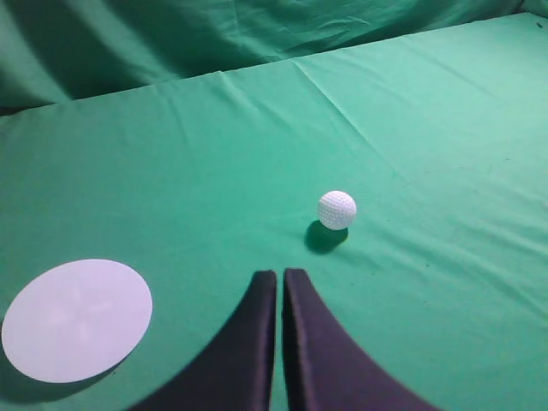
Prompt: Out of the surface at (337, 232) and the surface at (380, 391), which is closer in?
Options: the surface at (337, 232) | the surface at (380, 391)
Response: the surface at (380, 391)

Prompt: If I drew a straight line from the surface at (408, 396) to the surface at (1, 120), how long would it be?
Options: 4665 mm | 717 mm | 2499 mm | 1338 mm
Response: 717 mm

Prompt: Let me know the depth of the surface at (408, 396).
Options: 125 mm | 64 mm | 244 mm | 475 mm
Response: 64 mm

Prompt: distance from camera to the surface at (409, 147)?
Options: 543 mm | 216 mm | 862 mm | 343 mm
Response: 543 mm

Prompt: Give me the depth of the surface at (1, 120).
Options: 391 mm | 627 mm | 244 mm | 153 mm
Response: 627 mm

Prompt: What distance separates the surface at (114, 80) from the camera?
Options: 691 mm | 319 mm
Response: 691 mm

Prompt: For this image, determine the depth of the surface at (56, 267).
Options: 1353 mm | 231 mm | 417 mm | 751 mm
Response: 417 mm

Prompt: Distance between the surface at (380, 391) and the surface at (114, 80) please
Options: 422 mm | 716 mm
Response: 716 mm

